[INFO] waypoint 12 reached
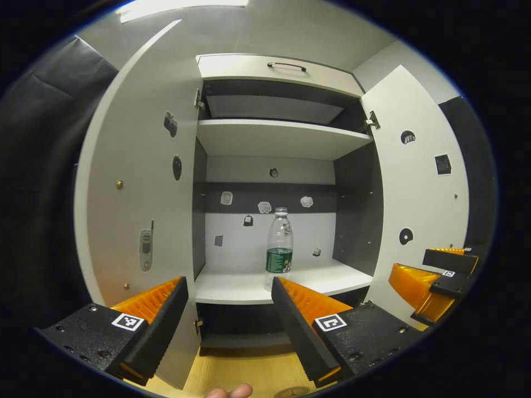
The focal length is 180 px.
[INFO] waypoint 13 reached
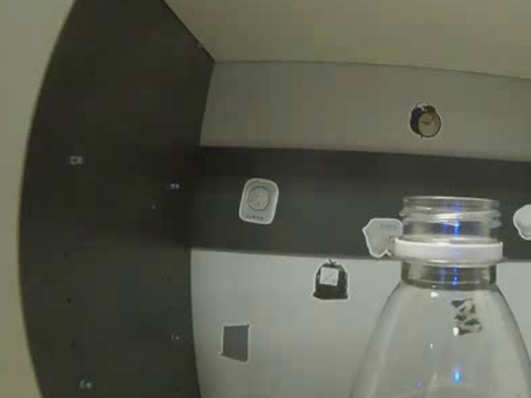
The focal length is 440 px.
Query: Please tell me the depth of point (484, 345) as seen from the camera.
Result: 10 cm
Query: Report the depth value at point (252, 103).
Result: 46 cm
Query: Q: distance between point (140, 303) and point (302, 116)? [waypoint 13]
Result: 26 cm
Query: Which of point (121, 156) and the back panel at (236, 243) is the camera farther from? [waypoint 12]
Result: the back panel at (236, 243)
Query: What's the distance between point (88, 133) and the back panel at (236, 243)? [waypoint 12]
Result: 56 cm
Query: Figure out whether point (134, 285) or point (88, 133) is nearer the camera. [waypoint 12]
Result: point (88, 133)
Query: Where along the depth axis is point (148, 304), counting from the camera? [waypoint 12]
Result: 8 cm
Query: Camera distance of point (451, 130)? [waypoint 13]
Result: 41 cm
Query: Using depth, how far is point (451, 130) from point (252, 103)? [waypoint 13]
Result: 21 cm
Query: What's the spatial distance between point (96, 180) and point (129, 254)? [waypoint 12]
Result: 8 cm
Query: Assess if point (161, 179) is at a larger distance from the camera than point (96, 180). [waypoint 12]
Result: yes
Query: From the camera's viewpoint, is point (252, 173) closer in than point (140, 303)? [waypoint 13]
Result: no
